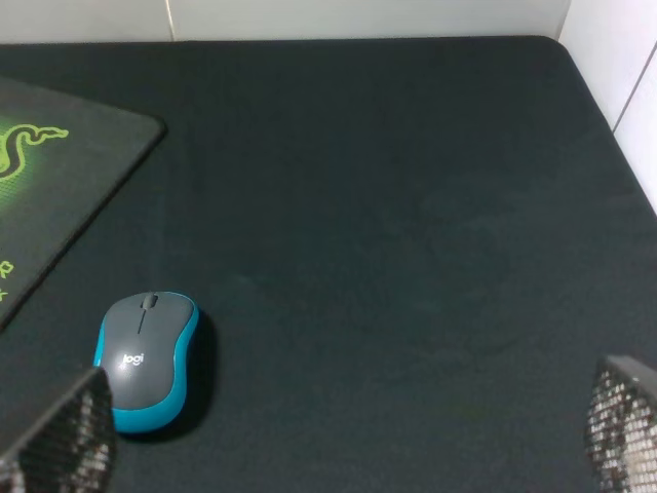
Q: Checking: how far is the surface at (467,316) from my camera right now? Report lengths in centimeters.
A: 42.9cm
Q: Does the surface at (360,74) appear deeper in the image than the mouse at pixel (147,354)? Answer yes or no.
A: Yes
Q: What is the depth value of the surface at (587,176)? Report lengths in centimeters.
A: 52.4cm
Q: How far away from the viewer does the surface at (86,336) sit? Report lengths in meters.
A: 0.411m
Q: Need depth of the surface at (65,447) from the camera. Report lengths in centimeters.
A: 10.0cm
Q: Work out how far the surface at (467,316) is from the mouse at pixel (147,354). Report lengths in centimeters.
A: 21.1cm
